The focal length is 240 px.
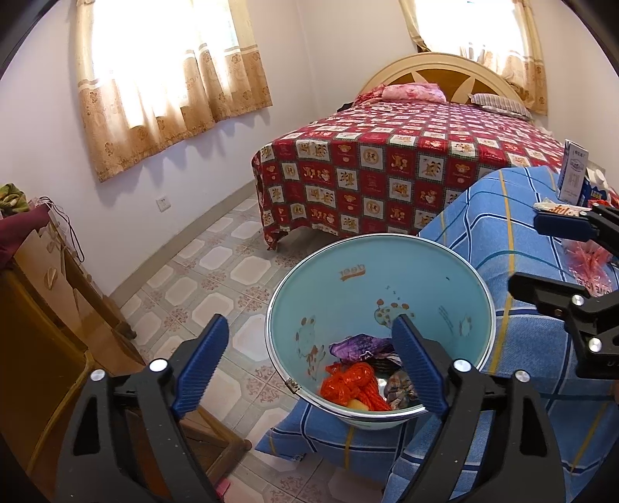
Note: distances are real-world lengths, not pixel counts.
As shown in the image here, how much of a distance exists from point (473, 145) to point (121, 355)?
111.4 cm

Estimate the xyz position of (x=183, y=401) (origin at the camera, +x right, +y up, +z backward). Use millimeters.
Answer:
(-40, -47, -57)

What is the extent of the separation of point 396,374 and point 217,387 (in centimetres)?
69.9

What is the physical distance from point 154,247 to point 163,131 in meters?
0.748

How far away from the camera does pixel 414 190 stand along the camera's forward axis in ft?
2.307

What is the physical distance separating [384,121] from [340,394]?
107.5 cm

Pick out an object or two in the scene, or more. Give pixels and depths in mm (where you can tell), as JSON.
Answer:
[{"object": "orange wrapper", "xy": [353, 383], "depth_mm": 300}, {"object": "white snack wrapper", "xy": [560, 209]}, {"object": "blue-checked tabletop", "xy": [514, 232], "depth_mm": 220}, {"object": "blue-and-white carton", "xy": [573, 174]}, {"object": "purple wrapper", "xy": [358, 344], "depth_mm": 350}, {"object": "pink plastic bag", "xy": [587, 259]}]

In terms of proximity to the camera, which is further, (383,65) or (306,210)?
(383,65)

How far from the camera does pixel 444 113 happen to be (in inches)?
45.07

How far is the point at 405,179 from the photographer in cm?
69.8

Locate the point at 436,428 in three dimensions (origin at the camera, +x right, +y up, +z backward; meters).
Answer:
(0.115, -0.157, -0.150)

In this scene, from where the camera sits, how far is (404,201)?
0.751 meters

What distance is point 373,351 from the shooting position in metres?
0.340

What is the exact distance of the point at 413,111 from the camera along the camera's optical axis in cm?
120.9

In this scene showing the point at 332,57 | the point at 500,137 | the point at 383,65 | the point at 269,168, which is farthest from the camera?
the point at 332,57

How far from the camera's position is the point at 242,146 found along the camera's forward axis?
1763 mm

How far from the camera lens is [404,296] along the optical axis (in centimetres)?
32.6

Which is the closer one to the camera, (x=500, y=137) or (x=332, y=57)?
(x=500, y=137)
